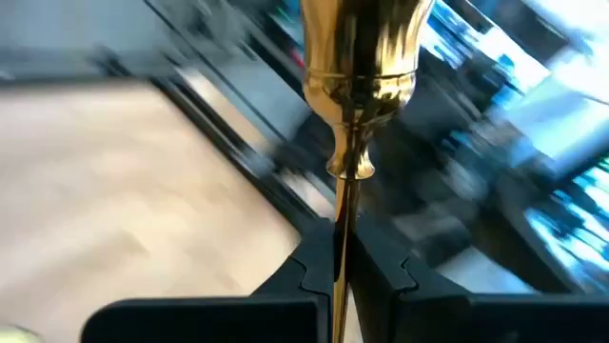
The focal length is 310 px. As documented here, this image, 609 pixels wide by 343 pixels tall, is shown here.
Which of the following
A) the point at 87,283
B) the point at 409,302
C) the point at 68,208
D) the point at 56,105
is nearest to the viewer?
the point at 409,302

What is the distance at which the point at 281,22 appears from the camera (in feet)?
4.305

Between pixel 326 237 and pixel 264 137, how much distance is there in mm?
789

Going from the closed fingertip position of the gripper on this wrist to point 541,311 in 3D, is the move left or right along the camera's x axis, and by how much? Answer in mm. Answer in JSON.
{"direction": "right", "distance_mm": 17}

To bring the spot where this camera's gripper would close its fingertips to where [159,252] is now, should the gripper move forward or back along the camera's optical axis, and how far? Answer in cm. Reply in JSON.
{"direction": "forward", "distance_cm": 36.1}

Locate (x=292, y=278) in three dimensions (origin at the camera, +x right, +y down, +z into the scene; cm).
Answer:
(-0.3, 2.2, 6.5)

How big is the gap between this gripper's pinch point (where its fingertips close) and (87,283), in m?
0.419

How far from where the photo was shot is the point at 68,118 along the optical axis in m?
0.530

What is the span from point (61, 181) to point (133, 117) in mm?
214

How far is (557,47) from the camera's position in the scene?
2107mm

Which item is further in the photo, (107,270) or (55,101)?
(55,101)

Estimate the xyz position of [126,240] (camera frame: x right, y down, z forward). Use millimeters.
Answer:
(-268, 98, 454)

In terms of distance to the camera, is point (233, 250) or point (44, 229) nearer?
point (44, 229)

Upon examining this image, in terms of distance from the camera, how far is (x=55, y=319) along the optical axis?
34.6 centimetres

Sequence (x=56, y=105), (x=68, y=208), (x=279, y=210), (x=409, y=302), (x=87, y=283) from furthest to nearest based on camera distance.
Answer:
(x=279, y=210) → (x=56, y=105) → (x=68, y=208) → (x=87, y=283) → (x=409, y=302)

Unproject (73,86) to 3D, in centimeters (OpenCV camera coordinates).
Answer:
(-44.5, -16.9, 58.2)

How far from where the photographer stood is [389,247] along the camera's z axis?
3.15 inches

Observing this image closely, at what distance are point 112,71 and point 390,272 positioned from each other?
0.792 metres

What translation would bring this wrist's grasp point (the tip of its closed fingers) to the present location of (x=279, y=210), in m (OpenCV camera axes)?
(-0.073, 0.061, 0.594)

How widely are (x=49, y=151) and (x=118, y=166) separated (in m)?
0.094

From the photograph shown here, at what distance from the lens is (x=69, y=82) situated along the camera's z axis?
1.915 feet

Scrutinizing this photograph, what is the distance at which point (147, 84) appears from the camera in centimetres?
72.3

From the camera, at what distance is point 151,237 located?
481 mm

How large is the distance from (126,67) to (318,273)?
0.818m

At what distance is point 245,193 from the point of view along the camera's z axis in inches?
26.75
